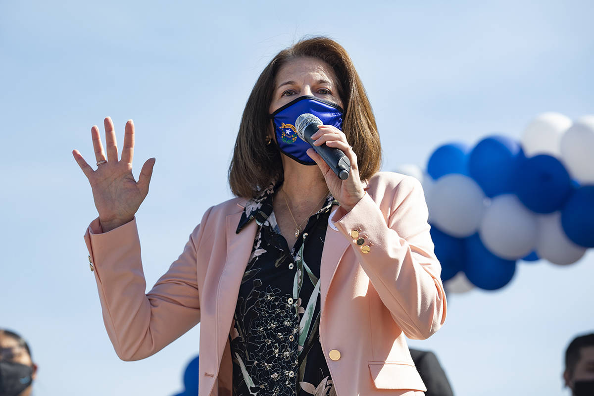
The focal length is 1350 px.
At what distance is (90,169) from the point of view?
496 cm

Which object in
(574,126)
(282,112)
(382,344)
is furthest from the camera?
(574,126)

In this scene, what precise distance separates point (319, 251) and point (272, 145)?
1.13 m

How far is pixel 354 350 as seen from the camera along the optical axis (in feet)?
14.1

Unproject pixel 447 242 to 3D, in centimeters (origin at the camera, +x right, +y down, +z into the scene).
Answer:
(127, 37, 1142)

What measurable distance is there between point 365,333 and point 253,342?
0.55m

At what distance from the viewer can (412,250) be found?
4.54m

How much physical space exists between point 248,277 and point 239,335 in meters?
0.22

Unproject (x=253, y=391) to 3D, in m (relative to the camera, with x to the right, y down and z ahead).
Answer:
(-0.15, 0.67, 4.68)

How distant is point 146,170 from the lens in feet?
16.6

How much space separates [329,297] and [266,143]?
148cm

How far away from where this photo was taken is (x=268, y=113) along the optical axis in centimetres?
577

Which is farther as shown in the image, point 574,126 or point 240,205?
point 574,126

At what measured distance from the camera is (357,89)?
218 inches

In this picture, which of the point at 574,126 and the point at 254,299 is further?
the point at 574,126

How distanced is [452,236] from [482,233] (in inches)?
22.2

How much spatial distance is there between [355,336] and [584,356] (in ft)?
16.4

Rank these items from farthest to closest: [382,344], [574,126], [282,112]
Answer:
[574,126] → [282,112] → [382,344]

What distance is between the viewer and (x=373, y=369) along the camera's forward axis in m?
4.26

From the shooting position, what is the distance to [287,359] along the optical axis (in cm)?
459

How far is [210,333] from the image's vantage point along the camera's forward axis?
4824 millimetres

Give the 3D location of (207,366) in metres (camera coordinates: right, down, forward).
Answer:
(-0.32, 0.60, 4.79)

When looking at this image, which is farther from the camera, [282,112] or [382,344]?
[282,112]
